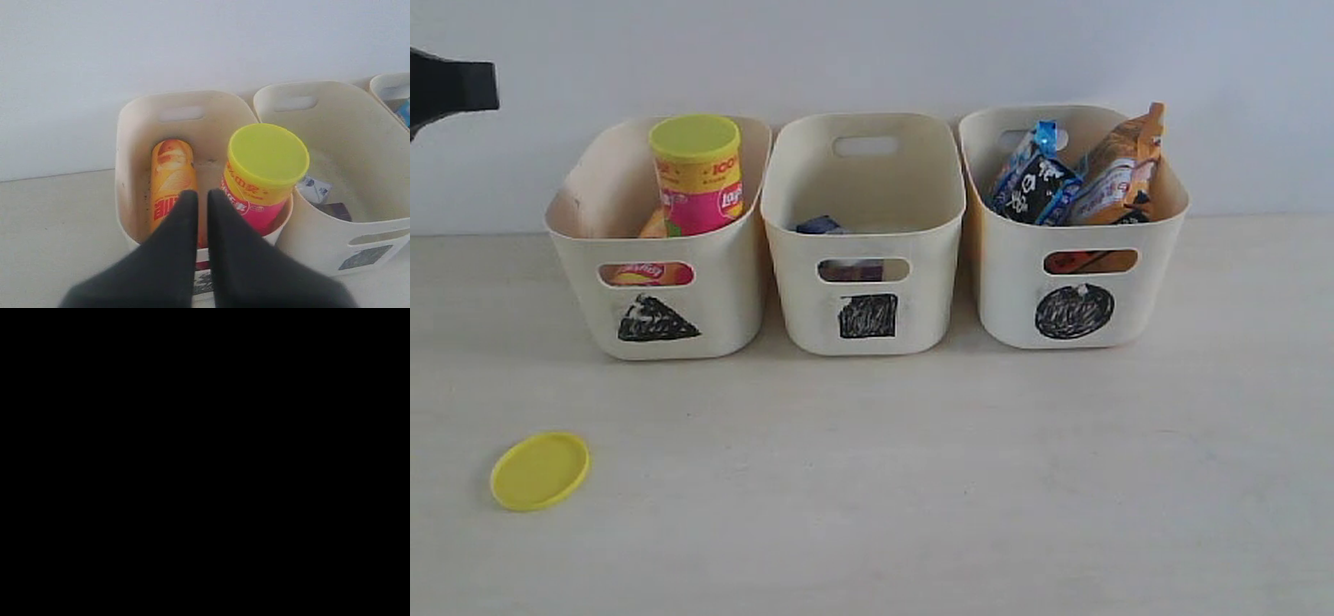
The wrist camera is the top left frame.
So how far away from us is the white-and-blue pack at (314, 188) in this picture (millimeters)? 436
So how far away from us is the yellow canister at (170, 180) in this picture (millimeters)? 420
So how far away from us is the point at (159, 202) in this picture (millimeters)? 401
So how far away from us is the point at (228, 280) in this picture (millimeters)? 60
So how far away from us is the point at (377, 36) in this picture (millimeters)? 456
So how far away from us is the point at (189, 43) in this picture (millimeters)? 404
